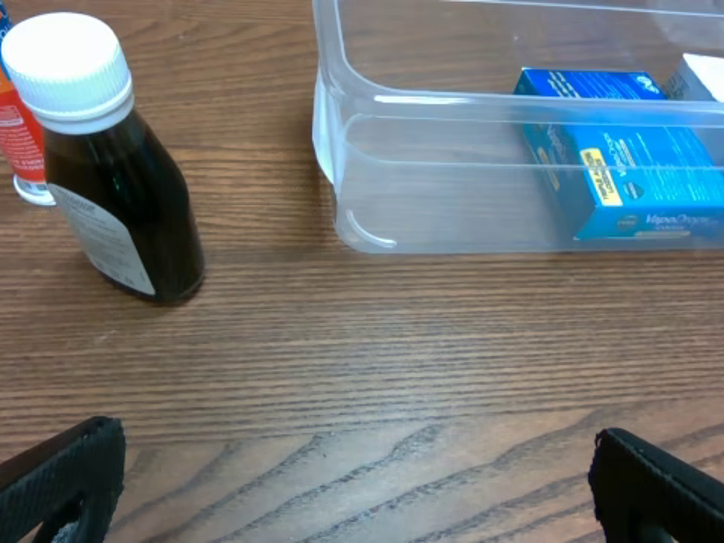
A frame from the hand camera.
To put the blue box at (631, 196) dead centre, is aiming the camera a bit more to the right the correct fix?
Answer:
yes
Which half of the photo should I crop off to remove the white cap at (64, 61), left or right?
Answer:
left
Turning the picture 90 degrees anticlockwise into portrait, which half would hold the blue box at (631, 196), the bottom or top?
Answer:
top
